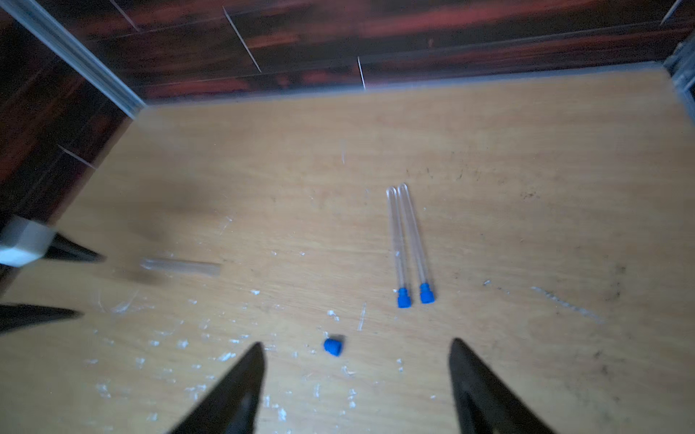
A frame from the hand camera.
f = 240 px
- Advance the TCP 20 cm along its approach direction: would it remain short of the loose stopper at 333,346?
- No.
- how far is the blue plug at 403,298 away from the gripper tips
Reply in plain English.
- The gap is 21.6 cm.
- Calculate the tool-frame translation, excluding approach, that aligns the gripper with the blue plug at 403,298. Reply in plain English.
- Aligning the claw with the blue plug at 403,298 in the gripper's own frame takes 6.1 cm right and 13.0 cm down.
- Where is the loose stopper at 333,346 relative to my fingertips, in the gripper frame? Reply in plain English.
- Go 2.4 cm left, 17.2 cm down and 13.1 cm forward.
